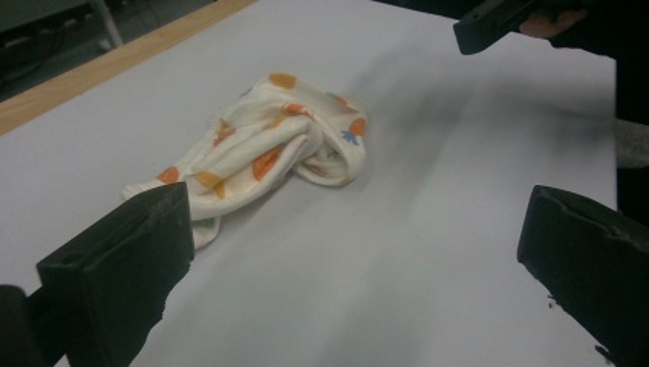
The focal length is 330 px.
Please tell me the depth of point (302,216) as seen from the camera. 10 inches
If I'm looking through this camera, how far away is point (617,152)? 13 inches
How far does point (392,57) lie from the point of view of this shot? 16 inches
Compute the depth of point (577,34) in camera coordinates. 10 inches
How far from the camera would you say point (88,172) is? 11 inches
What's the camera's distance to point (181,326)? 8 inches
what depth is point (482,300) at 8 inches
